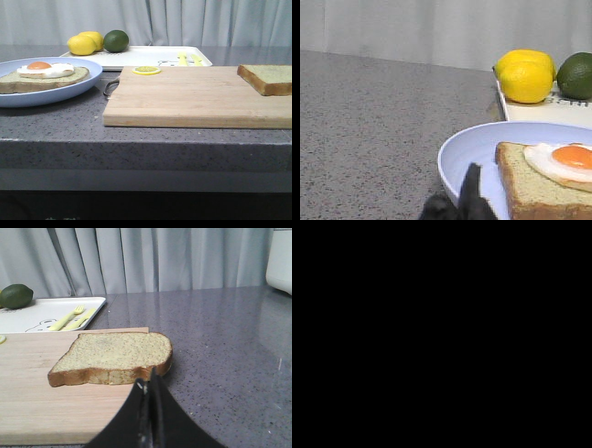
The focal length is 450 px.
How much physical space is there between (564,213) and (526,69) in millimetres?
315

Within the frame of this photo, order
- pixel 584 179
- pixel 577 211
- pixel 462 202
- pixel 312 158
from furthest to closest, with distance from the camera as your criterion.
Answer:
pixel 312 158 → pixel 584 179 → pixel 577 211 → pixel 462 202

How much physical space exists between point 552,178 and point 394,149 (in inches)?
6.16

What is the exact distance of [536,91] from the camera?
58.1 cm

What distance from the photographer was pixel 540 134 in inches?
16.94

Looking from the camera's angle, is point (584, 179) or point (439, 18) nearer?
point (584, 179)

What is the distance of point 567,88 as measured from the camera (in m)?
0.63

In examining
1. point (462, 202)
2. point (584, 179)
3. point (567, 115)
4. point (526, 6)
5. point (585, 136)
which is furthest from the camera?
point (526, 6)

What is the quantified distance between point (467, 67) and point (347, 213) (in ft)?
1.71

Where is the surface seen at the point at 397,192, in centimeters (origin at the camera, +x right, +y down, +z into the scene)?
(-3.7, 6.3, 33.9)

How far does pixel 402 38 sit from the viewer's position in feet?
2.54

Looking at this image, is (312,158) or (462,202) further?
(312,158)

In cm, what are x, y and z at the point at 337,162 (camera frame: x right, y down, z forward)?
(-9.1, 4.4, 38.0)

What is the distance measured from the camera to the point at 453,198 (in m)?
0.28

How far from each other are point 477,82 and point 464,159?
343mm

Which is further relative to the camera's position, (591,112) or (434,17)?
(434,17)

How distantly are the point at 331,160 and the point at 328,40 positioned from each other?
1.448 ft

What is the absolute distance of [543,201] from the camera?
0.29 metres

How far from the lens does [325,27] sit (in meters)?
0.77

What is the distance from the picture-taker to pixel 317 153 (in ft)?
1.28

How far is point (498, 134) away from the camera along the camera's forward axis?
0.41 meters

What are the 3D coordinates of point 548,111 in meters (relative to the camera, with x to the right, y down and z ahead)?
(0.134, 0.002, 0.582)

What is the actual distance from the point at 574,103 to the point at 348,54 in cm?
39.3
